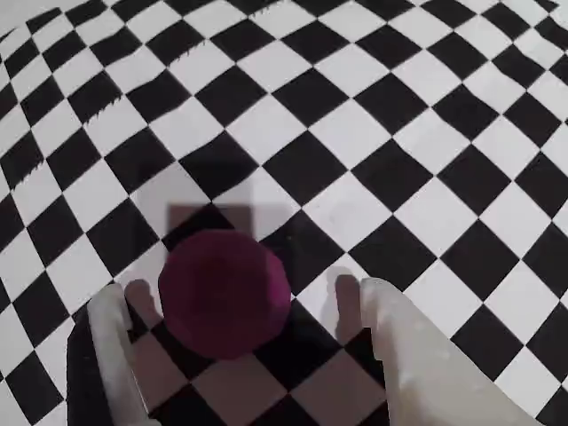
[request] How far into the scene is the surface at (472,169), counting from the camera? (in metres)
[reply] Looks like 0.157 m.
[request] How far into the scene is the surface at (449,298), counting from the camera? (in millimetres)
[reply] Depth: 139 mm.
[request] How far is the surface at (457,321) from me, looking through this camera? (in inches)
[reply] Its depth is about 5.3 in.
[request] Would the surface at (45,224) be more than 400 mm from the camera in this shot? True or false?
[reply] false
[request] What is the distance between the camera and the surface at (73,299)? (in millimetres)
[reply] Estimated at 136 mm.
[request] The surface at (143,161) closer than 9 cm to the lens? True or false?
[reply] false
